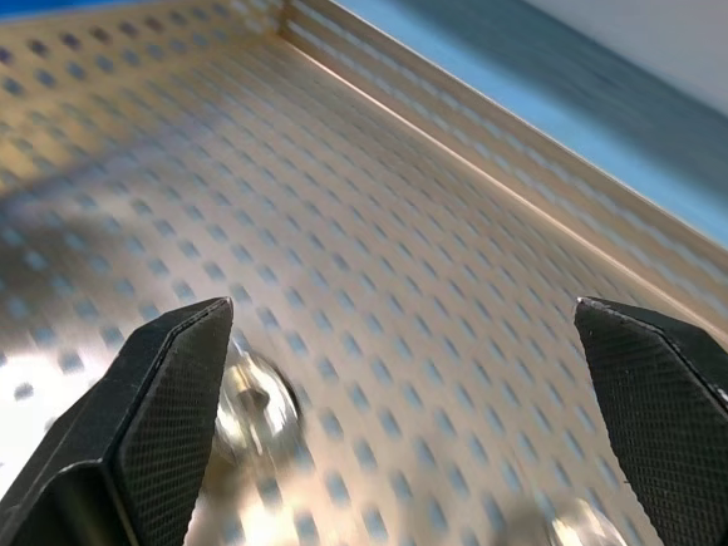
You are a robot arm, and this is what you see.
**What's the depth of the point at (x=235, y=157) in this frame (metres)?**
0.233 m

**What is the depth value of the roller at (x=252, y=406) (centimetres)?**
15.6 cm

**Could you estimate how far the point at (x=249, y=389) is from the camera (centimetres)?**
16.0 cm

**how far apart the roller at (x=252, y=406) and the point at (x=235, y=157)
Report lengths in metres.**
0.127 m

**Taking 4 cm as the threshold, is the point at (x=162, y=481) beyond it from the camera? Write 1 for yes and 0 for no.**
1

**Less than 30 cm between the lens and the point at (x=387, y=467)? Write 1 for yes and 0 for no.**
1

